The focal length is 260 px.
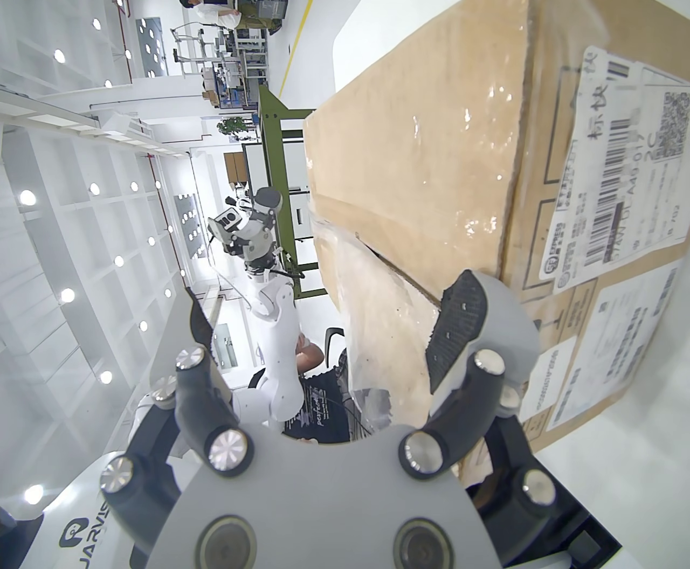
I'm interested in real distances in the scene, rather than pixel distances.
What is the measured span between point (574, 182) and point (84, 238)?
6209 mm

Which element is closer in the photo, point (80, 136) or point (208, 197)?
point (80, 136)

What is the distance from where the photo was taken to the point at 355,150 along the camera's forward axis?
18.1 centimetres

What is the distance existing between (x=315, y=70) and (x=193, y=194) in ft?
18.295

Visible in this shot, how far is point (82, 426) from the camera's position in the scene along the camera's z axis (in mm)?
3545

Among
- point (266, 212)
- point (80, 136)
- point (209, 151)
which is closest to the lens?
point (266, 212)

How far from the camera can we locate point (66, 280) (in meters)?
3.930

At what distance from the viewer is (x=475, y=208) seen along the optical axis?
0.092 metres

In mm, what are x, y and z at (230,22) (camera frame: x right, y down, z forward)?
(-1431, -3471, 3307)

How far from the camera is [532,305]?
9.3cm

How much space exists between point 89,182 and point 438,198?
6.732 meters

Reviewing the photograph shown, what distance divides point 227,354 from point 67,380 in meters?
3.146

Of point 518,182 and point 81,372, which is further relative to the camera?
point 81,372

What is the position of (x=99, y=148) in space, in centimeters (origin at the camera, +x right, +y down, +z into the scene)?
(-485.8, -258.4, 501.8)

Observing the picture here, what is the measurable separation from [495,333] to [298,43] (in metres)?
3.762

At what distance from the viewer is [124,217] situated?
5.424 metres

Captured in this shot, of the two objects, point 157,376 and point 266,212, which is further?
point 266,212

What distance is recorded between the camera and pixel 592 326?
108mm

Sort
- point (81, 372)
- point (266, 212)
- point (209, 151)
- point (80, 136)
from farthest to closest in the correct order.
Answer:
point (209, 151)
point (80, 136)
point (81, 372)
point (266, 212)

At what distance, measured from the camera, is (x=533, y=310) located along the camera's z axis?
9.4cm

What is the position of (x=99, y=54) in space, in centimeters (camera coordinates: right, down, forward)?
(-467.4, -438.1, 457.8)

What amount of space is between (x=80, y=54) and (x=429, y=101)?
23.973 feet

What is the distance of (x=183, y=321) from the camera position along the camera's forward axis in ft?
0.309
